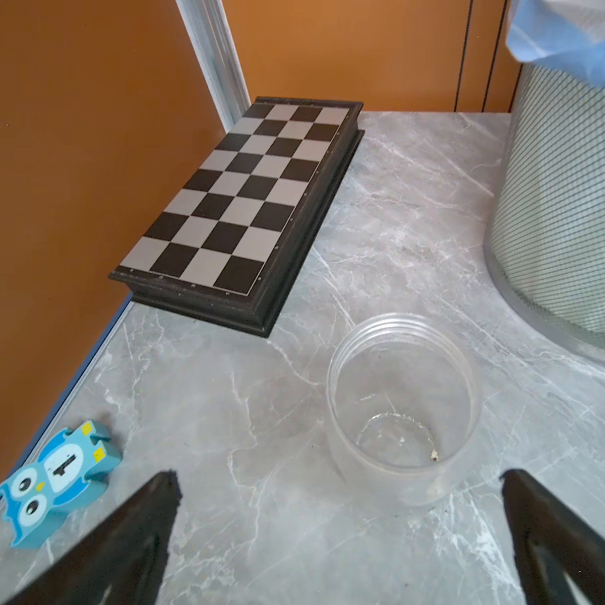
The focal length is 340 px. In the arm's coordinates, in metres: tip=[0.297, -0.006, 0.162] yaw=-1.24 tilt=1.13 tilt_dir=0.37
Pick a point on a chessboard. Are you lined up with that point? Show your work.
Chessboard: pixel (214, 263)
Spot straight below the gripper: (363, 536)
Offset right in the image ≈ -0.129 m
Offset up in the image ≈ 0.193 m
Image right, in the arm's axes = (cos(yaw), sin(yaw)) = (cos(-1.24), sin(-1.24)) = (0.325, -0.946)
Image up, in the arm's axes = (-sin(yaw), cos(yaw)) = (0.946, 0.325)
Move = offset right · image right + offset up · image up = -0.129 · (0.325, -0.946) + 0.193 · (0.946, 0.325) = (0.141, 0.185) m
Goal = tip + move = (0.297, -0.006) + (0.141, 0.185) = (0.438, 0.179) m
Distance to move = √(0.141² + 0.185²) = 0.233 m
Lined up (within 0.02 m)? 0.233 ≥ 0.02, so no
